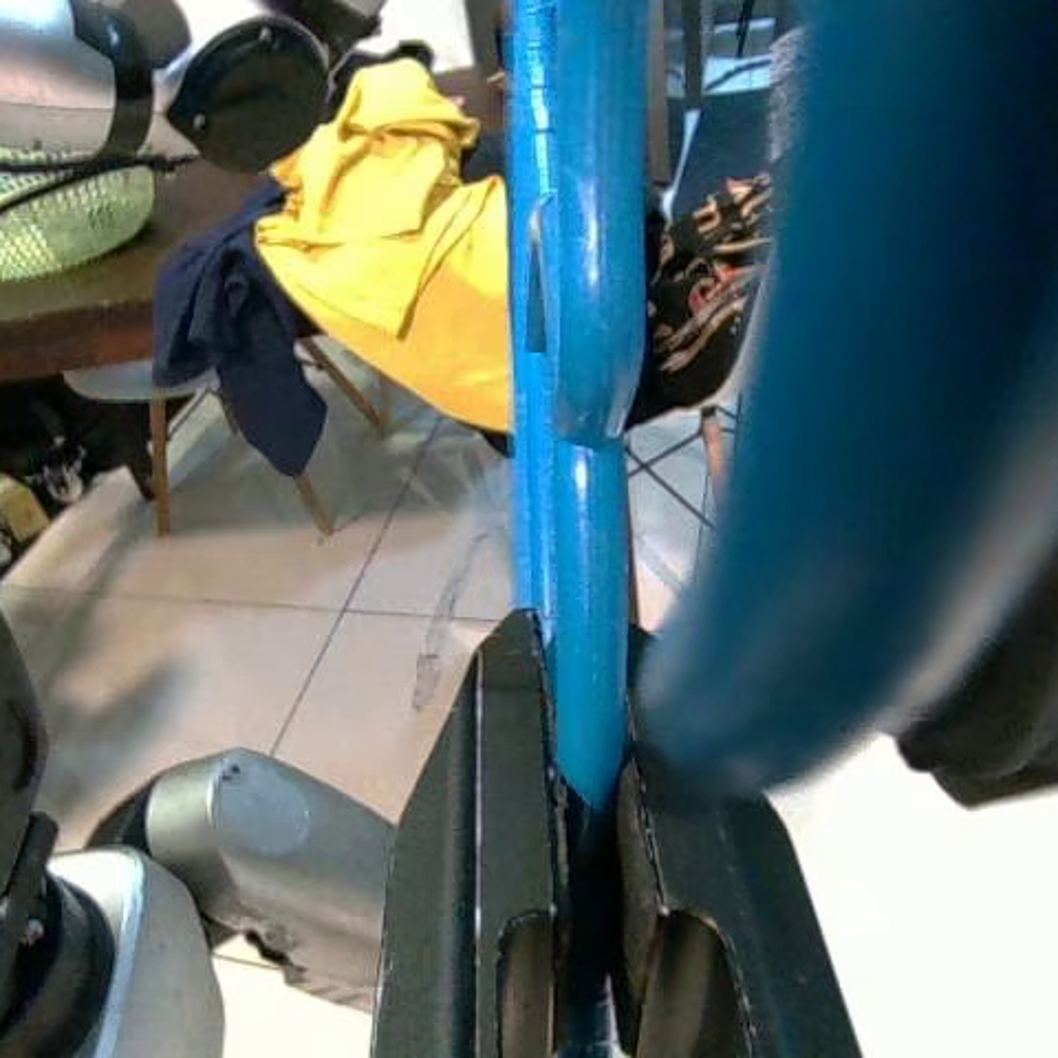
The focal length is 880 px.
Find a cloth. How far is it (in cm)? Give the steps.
Location: (225, 318)
Edges: (154, 353), (299, 324)
Apparent size = √((299 − 154)² + (353 − 324)²) = 148 px
True size ≈ 14.3 cm
Depth = focal length × true size ÷ apparent size = 880 × 14.3 ÷ 148 = 85.0 cm
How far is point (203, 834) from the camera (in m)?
0.421
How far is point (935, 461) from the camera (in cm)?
6.2
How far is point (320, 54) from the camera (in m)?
0.374
